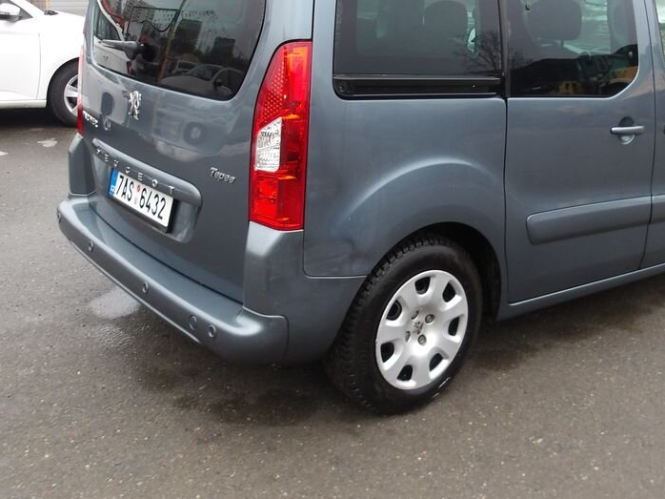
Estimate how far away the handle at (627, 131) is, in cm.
310.9
